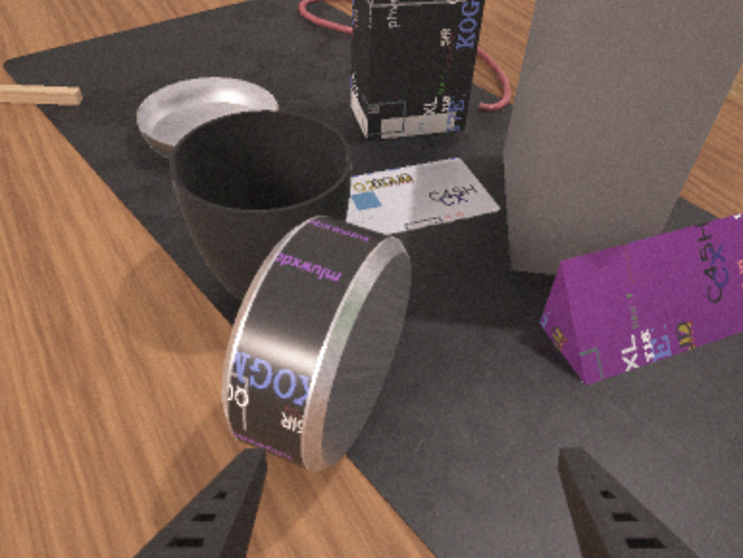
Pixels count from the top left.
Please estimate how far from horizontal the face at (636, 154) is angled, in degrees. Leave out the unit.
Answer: 90
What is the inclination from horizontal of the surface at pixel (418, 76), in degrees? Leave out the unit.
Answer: 90
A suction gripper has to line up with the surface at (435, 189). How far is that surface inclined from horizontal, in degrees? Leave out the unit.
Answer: 0
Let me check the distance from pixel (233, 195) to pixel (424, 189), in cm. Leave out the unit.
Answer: 11.0
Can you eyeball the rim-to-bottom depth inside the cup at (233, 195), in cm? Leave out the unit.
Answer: 6.3
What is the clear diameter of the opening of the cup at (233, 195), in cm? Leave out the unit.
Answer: 7.2
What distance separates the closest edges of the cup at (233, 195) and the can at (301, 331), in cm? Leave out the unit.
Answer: 1.1
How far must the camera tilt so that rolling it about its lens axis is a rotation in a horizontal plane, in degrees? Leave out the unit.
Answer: 45
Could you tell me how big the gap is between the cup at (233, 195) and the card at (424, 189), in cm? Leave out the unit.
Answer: 1.8
